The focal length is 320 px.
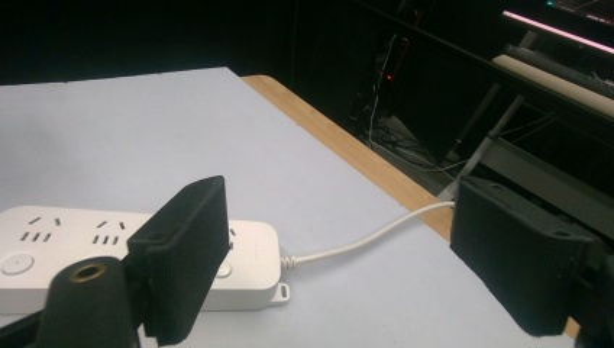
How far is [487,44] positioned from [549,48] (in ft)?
0.946

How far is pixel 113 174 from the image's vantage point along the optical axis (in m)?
0.322

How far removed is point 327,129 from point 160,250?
51.4cm

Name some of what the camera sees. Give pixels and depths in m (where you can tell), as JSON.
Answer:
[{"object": "strip", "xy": [71, 245], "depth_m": 0.223}, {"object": "cord", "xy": [362, 239]}]

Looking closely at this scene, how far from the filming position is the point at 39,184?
0.288 metres

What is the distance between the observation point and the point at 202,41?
3.739 ft

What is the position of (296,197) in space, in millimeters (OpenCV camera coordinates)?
(-12, 29, 374)

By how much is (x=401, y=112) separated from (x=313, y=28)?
96.6 cm

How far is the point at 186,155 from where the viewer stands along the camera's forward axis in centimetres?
37.6

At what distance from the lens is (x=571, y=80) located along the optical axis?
1.142 m

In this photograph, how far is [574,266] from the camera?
2.51 inches

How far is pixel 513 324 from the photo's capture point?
0.317 metres

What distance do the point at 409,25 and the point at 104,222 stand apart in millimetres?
1095

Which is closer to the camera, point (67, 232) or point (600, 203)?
point (67, 232)

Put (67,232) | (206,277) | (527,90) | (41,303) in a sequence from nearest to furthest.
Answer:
(206,277) → (41,303) → (67,232) → (527,90)

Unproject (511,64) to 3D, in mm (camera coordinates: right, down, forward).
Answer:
(743, -395, 1130)

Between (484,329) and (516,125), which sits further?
(516,125)

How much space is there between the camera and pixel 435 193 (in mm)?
1840
